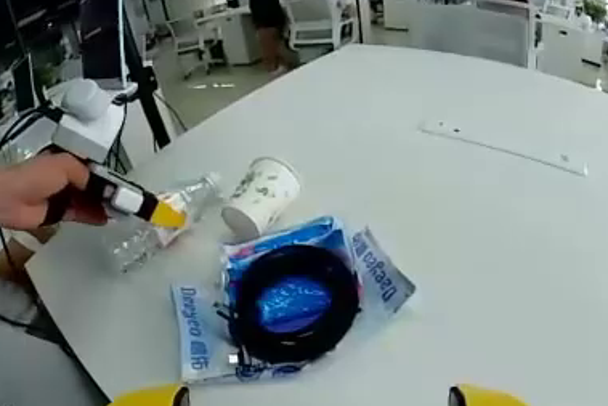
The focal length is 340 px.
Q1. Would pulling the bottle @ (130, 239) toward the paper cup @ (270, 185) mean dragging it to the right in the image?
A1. yes

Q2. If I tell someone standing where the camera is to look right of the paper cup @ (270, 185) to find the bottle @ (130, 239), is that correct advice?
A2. no

